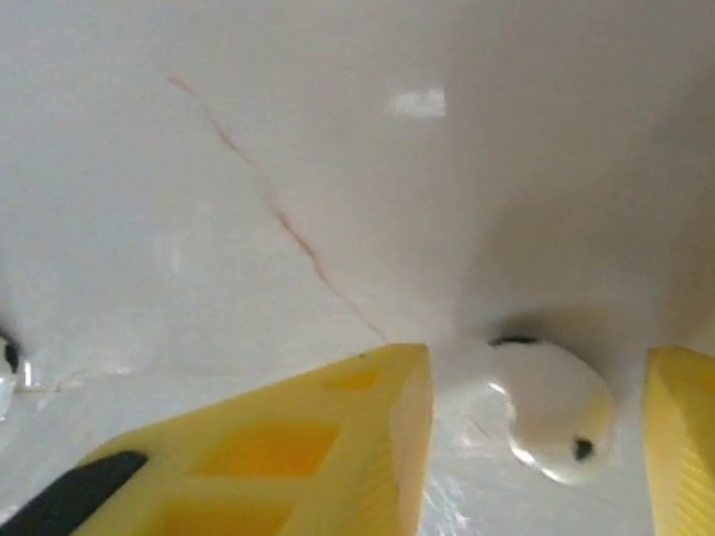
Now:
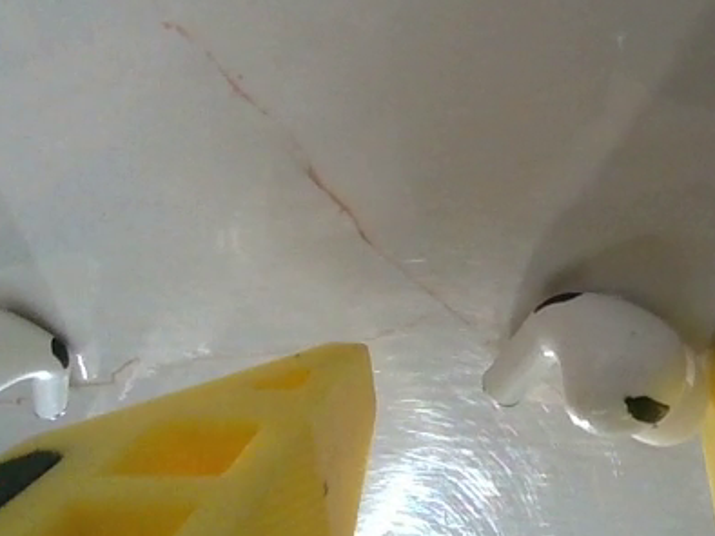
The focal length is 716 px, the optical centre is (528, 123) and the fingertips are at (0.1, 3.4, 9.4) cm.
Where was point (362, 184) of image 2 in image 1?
[324, 229]
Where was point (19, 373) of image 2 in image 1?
out of view
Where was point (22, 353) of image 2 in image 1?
out of view
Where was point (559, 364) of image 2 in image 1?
[509, 402]
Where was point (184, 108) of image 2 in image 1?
[173, 149]
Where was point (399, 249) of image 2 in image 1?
[352, 287]
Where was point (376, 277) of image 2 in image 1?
[324, 310]
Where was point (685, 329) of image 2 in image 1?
[606, 376]
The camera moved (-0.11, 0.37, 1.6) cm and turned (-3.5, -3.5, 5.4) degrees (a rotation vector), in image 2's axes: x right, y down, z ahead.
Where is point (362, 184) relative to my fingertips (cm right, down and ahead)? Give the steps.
In image 1: (324, 229)
Lens distortion: small
With the camera's turn undone = (324, 229) rotated by (3.5, 3.5, -5.4) degrees = (380, 200)
Shift in x = 380 - 362 = 18 px
Pixels from centre = 380 - 528 = -148 px
Depth = (focal length * move right - pixels from centre * move ahead) / shift = (716 * (-0.11) - (-148) * 1.6) / 18 = (-78.76 - (-236.8)) / 18 = 158.04 / 18 = 8.8 cm
Right of the camera = (x - centre x) * depth / focal length = (362 - 528) * 8.8 / 716 = -2.0 cm
Down from the camera = (y - centre y) * depth / focal length = (184 - 123) * 8.8 / 716 = 0.7 cm
From the fingertips = (right, down, depth) - fingertips = (-2.0, 0.7, 8.8) - (0.1, 3.4, 9.4) = (-2.1, -2.7, -0.6) cm
Would the fingertips close on that exact spot? no
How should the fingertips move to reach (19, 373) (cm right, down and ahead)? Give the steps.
In image 1: out of view, so can't triangulate
Depth: about 13.5 cm
Right of the camera = (x - centre x) * depth / focal length = (19 - 528) * 13.5 / 716 = -9.6 cm
Down from the camera = (y - centre y) * depth / focal length = (373 - 123) * 13.5 / 716 = 4.7 cm
From the fingertips = (right, down, depth) - fingertips = (-9.6, 4.7, 13.5) - (0.1, 3.4, 9.4) = (-9.7, 1.3, 4.1) cm
Would the fingertips close on that exact spot? no
